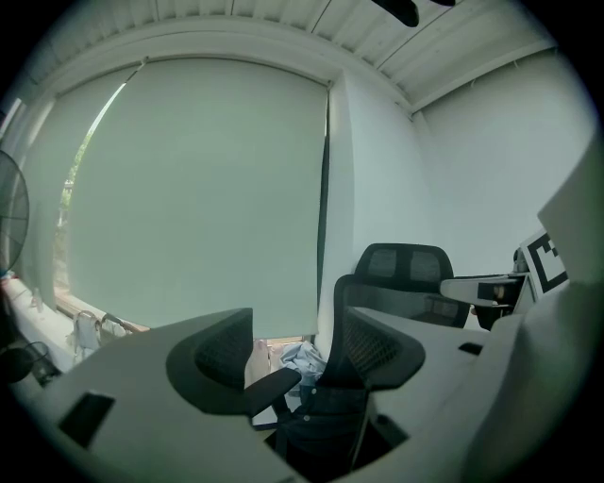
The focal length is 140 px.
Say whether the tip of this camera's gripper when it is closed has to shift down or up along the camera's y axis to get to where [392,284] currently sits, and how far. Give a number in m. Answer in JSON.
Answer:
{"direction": "down", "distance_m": 0.123}

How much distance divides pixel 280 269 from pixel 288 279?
7.0 centimetres

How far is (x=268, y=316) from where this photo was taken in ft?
2.21

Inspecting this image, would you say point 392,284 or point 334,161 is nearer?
point 392,284

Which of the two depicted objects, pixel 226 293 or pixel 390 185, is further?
pixel 390 185

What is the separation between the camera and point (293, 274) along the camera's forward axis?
749 mm

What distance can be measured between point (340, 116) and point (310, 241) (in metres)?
0.89

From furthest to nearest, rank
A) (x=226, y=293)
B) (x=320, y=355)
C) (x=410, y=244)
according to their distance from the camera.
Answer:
(x=320, y=355) > (x=226, y=293) > (x=410, y=244)

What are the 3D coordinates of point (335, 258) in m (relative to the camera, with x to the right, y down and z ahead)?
(0.178, 0.098, 0.736)

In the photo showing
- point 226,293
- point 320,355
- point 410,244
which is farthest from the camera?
point 320,355

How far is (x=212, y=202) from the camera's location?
0.62 meters

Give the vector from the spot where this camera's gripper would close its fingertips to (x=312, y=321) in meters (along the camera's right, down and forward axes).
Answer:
(0.056, 0.411, 0.643)

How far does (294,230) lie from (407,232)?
0.74m

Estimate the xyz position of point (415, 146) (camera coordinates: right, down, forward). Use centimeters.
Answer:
(117.4, -96.7, 107.9)

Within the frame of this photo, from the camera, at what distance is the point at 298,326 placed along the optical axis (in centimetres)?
72.0

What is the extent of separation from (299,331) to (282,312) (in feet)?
0.51

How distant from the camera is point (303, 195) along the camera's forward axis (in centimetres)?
79.9

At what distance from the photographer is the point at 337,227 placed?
0.75 m

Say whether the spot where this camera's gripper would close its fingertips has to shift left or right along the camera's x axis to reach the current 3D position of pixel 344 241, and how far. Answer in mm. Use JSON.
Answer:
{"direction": "right", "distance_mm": 203}

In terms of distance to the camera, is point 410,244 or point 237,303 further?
point 237,303

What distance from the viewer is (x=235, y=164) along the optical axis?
660 mm

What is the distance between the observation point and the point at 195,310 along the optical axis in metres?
0.56

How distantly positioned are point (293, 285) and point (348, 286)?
294 mm

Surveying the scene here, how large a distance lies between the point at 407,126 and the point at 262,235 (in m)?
1.82

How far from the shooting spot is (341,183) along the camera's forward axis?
2.470 ft

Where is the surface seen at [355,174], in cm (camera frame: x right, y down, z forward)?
(27.0, -33.5, 65.7)

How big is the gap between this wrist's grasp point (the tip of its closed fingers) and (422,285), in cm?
55.6
